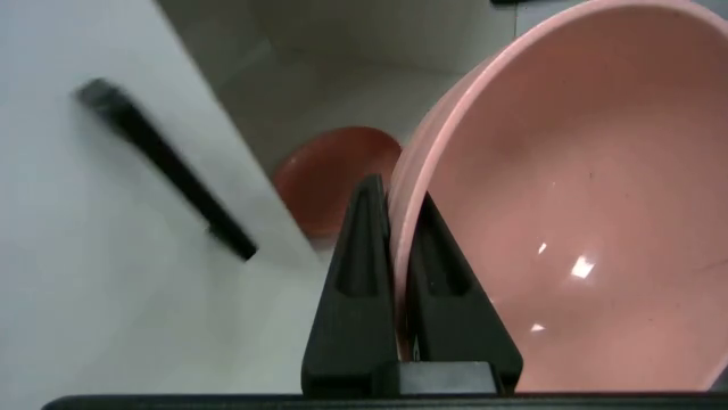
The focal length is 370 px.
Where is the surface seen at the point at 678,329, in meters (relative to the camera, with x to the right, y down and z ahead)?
(0.131, 0.049, 0.155)

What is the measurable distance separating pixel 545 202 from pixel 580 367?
7.3cm

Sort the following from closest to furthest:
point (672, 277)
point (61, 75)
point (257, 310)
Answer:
point (61, 75)
point (672, 277)
point (257, 310)

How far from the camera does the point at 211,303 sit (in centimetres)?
20.8

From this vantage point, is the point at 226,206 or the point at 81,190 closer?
the point at 81,190

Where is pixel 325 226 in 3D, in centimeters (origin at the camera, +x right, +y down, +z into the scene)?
(-4.1, 1.5, 40.6)

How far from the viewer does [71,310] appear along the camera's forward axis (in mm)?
153

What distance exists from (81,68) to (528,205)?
0.187m

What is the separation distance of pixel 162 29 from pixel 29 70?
0.048 metres

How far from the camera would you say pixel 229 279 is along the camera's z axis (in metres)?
0.213

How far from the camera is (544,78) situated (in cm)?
13.2

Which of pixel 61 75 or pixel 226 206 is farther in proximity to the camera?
pixel 226 206

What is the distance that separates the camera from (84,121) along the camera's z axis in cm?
13.7

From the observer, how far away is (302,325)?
11.11 inches

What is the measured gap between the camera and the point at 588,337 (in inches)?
6.55

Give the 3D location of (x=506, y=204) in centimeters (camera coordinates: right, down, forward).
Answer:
(6.4, -0.3, 16.8)

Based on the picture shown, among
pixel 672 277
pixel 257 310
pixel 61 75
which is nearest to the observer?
pixel 61 75

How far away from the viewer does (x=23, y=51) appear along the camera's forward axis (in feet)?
0.390

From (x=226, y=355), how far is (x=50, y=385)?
0.089m

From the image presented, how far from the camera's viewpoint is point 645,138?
154mm

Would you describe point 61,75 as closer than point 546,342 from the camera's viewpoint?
Yes

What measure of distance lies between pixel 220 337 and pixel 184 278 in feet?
0.168

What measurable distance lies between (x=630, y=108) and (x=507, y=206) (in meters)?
0.060
